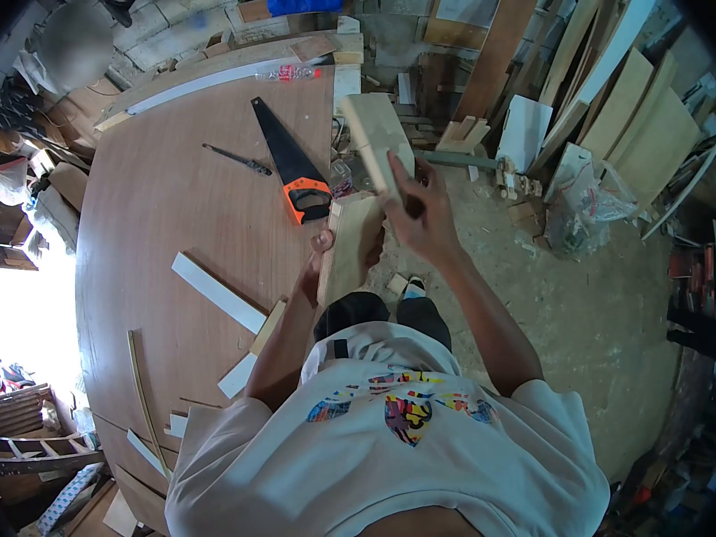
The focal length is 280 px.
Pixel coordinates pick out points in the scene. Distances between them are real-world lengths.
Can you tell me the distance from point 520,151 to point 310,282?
5.506 ft

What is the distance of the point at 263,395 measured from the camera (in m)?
0.363

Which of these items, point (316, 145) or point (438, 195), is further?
point (316, 145)

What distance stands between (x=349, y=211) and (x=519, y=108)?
155.9 cm

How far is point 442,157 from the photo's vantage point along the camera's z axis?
156.5 centimetres

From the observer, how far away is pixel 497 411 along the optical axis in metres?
0.275

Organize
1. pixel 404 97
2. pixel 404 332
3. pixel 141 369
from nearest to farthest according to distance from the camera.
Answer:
1. pixel 404 332
2. pixel 141 369
3. pixel 404 97

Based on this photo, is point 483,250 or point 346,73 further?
point 483,250

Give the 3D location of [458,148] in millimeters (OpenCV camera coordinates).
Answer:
(590, -704, 1429)

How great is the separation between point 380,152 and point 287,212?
0.476m

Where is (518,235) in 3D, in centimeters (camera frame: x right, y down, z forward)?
(102.4, -21.5, 154.3)

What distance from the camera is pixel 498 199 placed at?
1548 mm

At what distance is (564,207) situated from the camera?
1234mm

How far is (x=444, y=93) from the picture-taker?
1.368 meters

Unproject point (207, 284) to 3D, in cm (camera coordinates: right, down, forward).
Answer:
(-44.4, 4.5, 73.0)

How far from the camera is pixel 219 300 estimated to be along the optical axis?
72.4 centimetres

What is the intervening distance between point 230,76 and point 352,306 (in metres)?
0.938

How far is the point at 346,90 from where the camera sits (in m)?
0.771

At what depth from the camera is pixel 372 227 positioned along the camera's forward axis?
0.375m

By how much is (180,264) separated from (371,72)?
4.903 ft

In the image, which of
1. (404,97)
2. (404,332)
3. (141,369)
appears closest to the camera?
(404,332)

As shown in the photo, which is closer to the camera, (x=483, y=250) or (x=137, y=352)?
(x=137, y=352)

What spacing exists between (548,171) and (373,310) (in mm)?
1768
